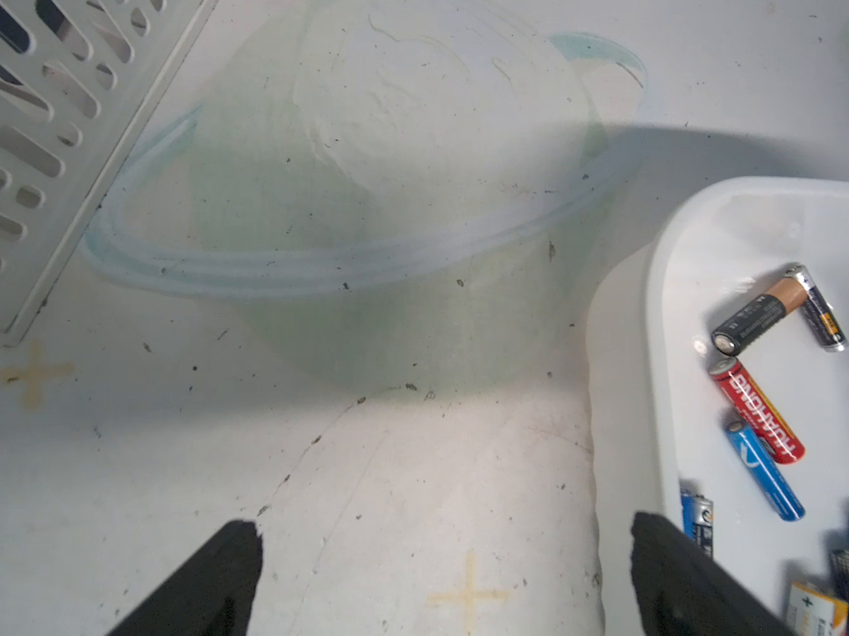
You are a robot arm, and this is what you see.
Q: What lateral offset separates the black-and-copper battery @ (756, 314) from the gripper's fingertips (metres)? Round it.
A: right by 0.14
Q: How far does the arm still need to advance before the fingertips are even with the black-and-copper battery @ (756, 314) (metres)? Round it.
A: 0.11
